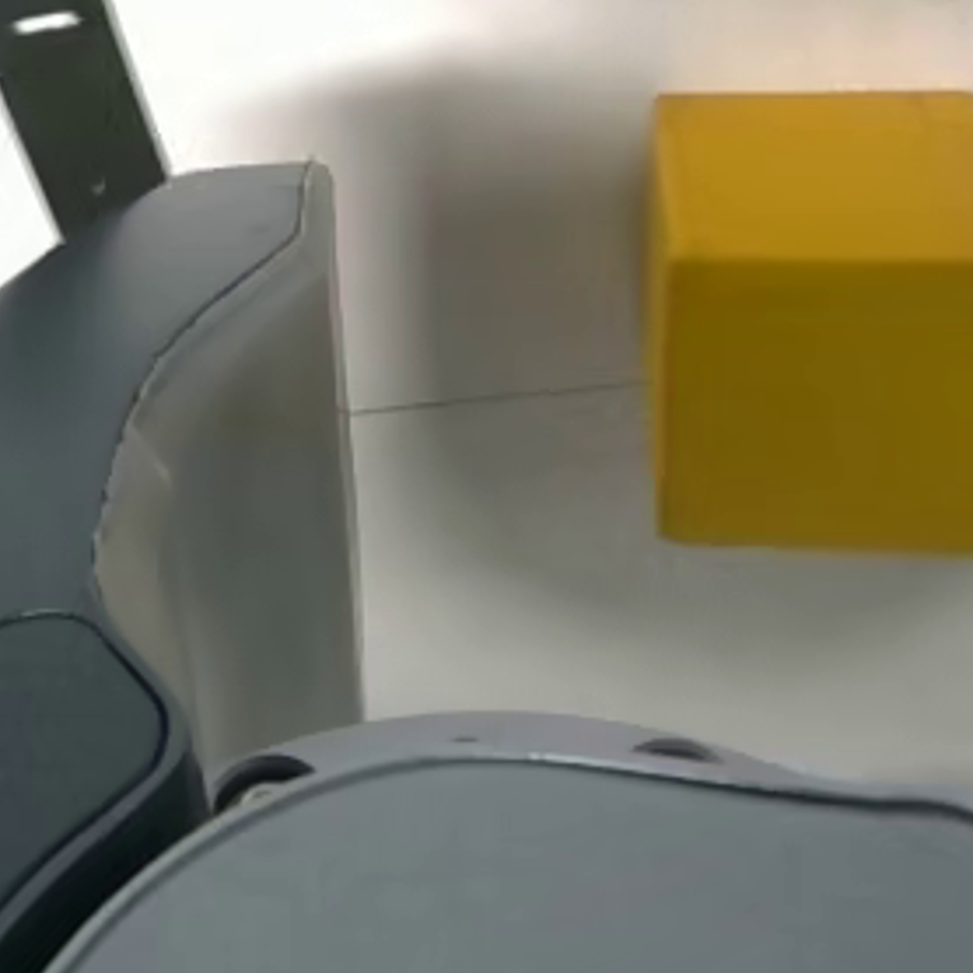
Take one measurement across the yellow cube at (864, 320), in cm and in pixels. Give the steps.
Physical size ≈ 5.5 cm
Edges: (864, 92), (864, 551)
Size in the image = 551 − 92 = 459 px
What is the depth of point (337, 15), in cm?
17.3
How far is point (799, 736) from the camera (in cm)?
23.1
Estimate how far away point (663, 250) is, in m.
0.149
